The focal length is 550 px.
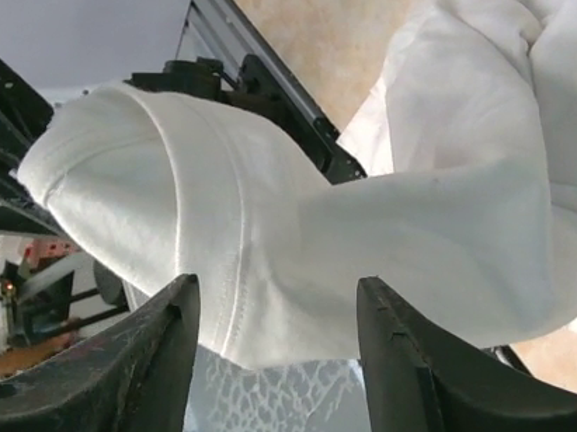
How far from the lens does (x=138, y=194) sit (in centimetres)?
16.3

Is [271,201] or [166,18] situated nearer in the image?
[271,201]

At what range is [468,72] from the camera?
274mm

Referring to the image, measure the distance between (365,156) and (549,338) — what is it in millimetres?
195

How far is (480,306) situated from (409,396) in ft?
0.369

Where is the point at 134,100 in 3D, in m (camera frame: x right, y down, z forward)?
(-0.048, -0.036, 0.169)

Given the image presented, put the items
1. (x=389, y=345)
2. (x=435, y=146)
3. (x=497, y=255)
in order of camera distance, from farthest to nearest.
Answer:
(x=435, y=146)
(x=497, y=255)
(x=389, y=345)

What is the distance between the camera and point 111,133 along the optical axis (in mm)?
166

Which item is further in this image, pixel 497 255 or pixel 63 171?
pixel 497 255

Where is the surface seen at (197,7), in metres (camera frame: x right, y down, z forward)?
(-0.125, -0.286, 0.747)

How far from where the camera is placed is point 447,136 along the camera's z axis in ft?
0.909

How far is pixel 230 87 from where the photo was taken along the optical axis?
0.649 meters

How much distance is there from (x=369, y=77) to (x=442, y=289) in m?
0.298

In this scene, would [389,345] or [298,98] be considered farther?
[298,98]

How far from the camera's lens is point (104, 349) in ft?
0.286

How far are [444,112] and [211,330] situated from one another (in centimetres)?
17.9

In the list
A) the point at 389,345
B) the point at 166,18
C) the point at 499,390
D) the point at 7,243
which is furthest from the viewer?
the point at 7,243

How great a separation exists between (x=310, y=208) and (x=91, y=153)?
6.9cm

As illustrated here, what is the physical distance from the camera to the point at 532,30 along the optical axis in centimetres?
27.4

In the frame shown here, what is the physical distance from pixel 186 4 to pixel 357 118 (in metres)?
0.438

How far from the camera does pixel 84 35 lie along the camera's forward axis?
74.8 centimetres

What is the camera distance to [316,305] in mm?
169

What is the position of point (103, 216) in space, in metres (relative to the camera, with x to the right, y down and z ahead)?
(-0.055, 0.000, 0.162)
